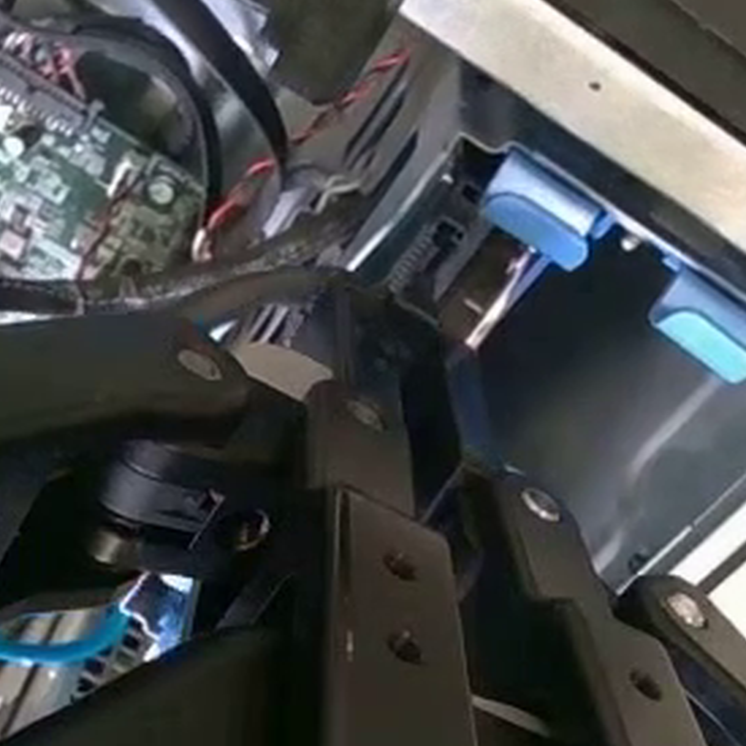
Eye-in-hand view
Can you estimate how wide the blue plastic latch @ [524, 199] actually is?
1.0 cm.

